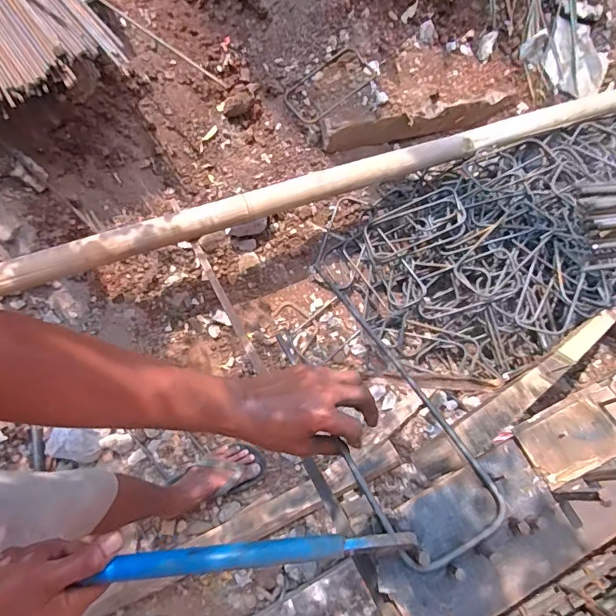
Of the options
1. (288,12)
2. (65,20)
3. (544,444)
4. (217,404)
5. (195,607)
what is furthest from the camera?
(288,12)

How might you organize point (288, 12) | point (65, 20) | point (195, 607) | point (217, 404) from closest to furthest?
point (217, 404) < point (65, 20) < point (195, 607) < point (288, 12)

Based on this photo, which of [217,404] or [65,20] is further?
[65,20]

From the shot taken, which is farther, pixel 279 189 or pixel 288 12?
pixel 288 12

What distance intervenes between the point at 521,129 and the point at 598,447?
1108 mm

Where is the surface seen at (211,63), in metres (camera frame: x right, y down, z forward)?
(-0.263, -0.663, 1.272)

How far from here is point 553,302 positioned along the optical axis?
1.264 m

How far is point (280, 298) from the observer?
1321 millimetres

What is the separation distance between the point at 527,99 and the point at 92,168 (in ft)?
4.349

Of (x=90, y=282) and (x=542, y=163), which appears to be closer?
(x=90, y=282)

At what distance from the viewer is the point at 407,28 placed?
141.4 centimetres

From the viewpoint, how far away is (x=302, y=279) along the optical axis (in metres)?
1.339

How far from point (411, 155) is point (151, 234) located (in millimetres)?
685

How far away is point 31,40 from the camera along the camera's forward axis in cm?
98.8

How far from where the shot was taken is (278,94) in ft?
4.242

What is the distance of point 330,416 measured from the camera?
456 millimetres

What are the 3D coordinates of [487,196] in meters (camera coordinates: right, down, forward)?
(0.495, -0.306, 1.294)

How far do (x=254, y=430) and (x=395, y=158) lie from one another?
0.950 metres

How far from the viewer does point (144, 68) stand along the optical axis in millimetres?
1223

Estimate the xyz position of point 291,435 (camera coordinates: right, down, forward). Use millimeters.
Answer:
(-16, 127, 467)

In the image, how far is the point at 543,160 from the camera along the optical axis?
1.351 m

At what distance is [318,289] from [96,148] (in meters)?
0.682

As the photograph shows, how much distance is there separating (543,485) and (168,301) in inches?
40.38
